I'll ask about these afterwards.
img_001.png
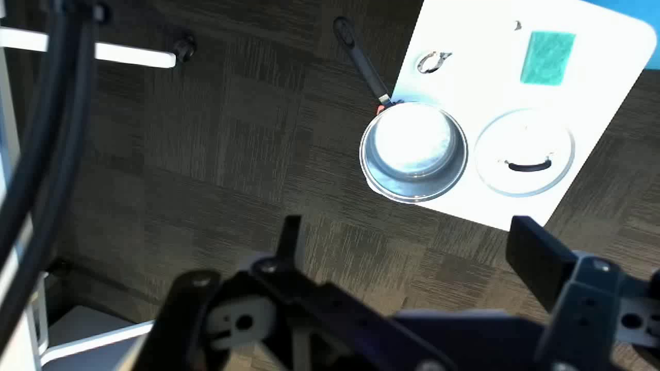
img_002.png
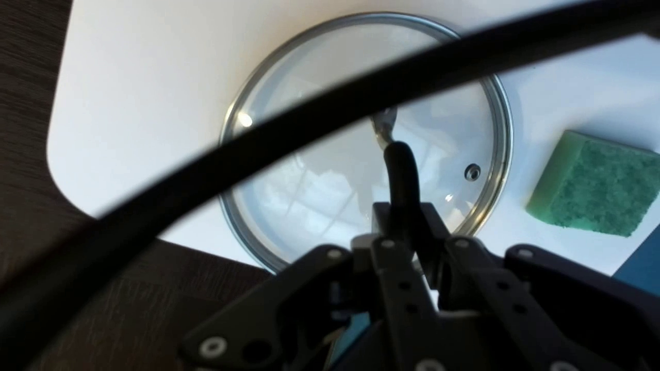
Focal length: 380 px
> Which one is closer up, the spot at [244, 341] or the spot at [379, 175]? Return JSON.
{"estimate": "spot at [244, 341]"}
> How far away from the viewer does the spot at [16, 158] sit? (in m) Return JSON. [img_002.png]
{"estimate_m": 0.84}
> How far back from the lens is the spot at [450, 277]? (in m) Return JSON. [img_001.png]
{"estimate_m": 1.62}
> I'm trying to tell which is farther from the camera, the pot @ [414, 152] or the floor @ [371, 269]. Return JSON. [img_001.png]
{"estimate": "floor"}
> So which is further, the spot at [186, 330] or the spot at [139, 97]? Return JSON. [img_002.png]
{"estimate": "spot at [186, 330]"}
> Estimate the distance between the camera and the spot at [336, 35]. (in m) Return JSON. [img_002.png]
{"estimate_m": 0.20}
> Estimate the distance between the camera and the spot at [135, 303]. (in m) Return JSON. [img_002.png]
{"estimate_m": 1.05}
